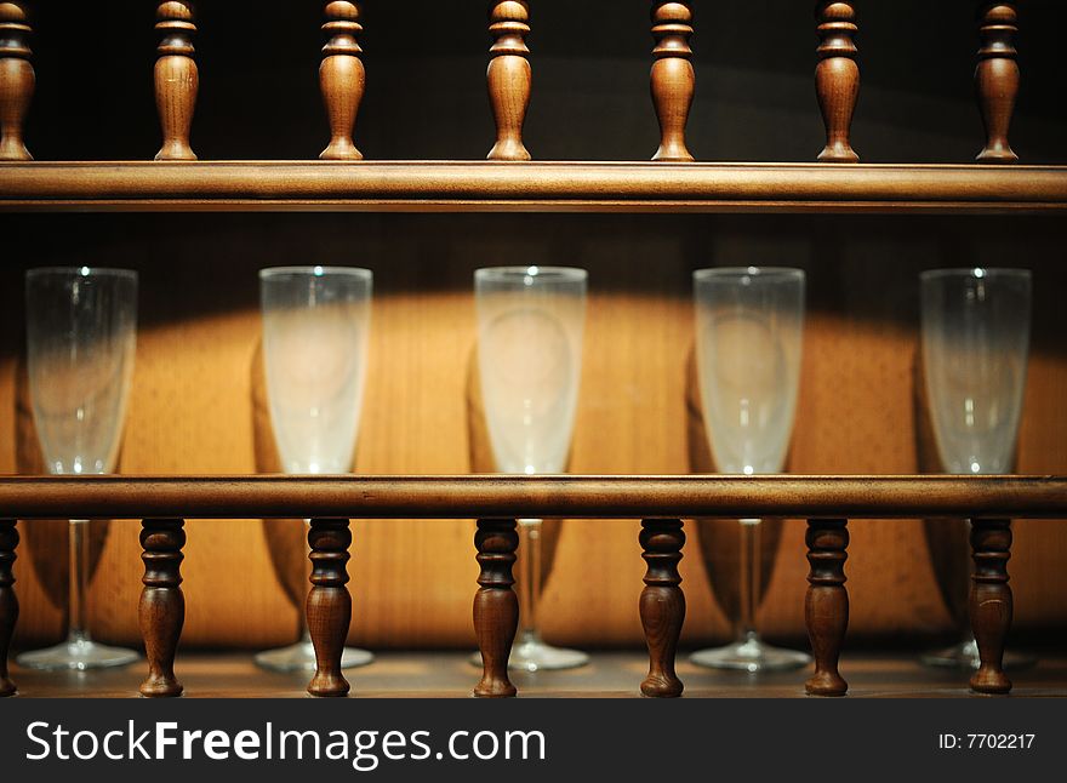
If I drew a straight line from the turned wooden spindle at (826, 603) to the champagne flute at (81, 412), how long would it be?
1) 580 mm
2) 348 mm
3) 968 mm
2

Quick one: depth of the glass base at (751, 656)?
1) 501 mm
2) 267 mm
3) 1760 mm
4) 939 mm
4

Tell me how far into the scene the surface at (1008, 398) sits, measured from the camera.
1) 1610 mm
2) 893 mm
2

